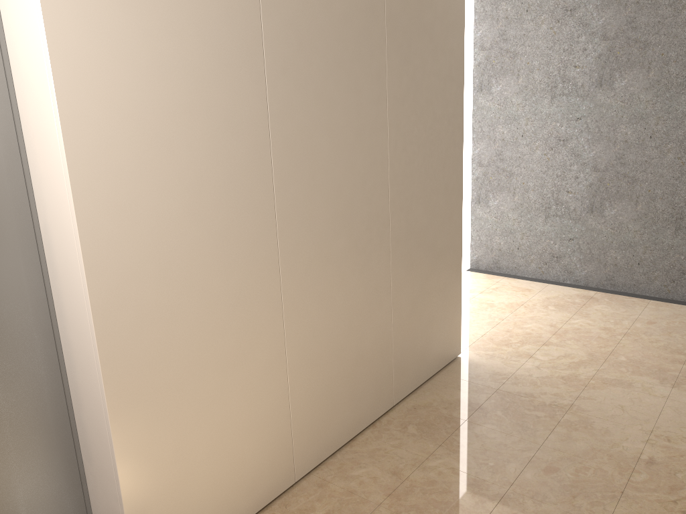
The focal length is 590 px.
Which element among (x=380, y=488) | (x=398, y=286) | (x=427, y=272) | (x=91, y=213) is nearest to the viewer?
(x=91, y=213)

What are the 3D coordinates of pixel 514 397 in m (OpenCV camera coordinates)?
(0.96, 0.78, 3.31)

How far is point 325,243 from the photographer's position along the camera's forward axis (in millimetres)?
2586

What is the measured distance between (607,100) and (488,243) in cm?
158

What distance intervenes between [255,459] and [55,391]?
849 millimetres

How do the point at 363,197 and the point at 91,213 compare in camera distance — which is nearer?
the point at 91,213

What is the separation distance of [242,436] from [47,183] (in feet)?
3.92

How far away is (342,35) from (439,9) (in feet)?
2.79

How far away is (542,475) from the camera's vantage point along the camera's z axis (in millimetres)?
2638

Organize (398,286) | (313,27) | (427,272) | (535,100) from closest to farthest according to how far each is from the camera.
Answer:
(313,27) < (398,286) < (427,272) < (535,100)

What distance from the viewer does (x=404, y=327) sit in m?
3.23

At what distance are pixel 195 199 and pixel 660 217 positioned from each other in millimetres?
3917

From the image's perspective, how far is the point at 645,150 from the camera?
4537 millimetres

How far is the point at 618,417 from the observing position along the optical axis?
306 cm

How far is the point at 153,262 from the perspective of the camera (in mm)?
1905

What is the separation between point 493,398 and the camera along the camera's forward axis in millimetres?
3306

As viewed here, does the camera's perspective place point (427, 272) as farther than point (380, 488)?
Yes

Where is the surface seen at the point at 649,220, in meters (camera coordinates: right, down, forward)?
(2.39, -0.29, 4.64)

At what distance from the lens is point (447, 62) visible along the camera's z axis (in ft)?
10.6

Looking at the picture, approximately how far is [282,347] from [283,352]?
0.08ft

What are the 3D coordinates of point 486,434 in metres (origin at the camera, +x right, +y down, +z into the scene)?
(0.72, 0.89, 2.97)

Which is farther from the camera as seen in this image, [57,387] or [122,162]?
[57,387]

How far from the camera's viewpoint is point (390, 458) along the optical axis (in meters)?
2.81
